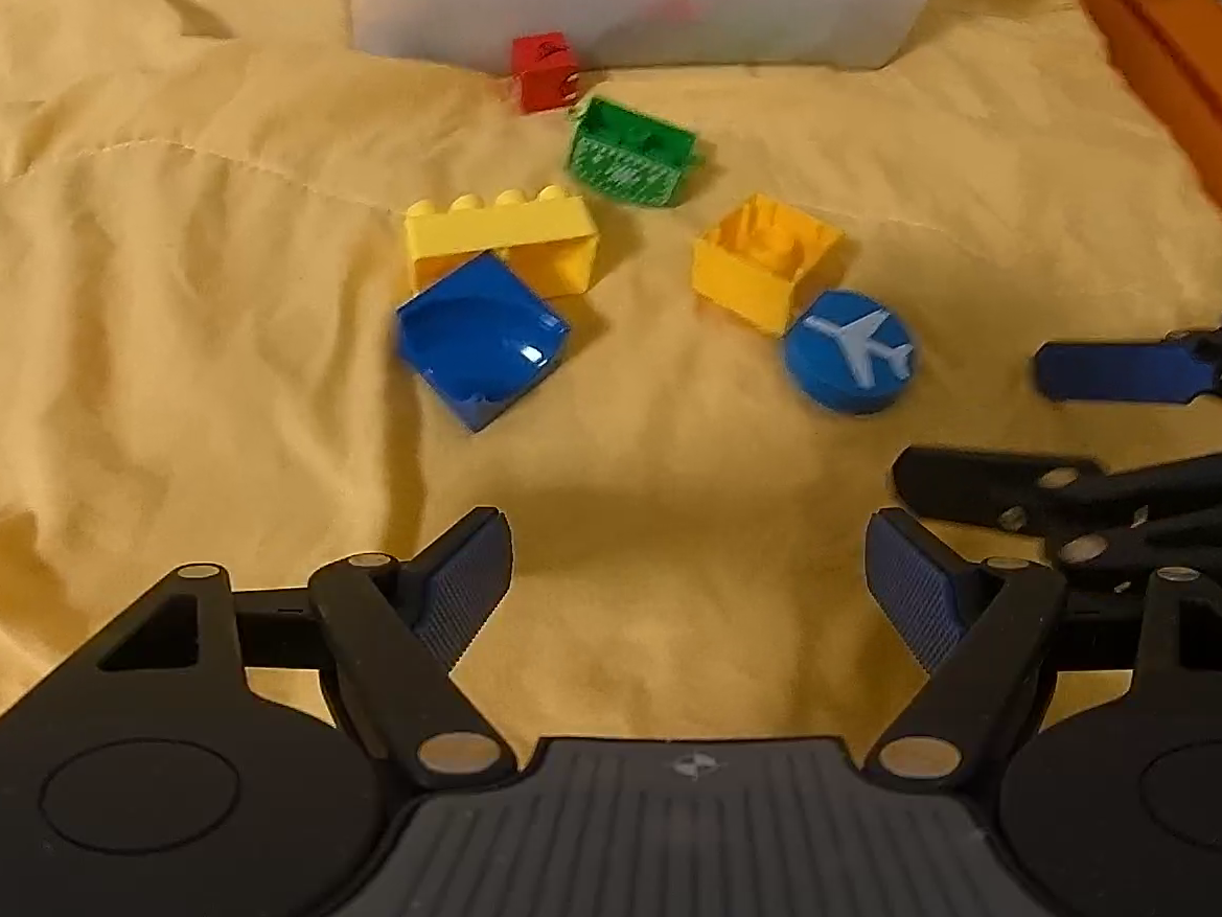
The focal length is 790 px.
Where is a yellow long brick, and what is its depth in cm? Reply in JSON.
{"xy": [503, 243], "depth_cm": 19.5}
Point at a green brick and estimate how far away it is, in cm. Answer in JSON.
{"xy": [631, 154], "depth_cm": 23.2}
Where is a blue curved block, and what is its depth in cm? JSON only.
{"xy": [480, 349], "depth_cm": 18.8}
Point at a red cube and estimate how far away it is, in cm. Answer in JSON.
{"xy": [545, 72], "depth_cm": 25.3}
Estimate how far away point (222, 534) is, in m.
0.151
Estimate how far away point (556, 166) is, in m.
0.243
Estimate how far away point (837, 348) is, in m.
0.217
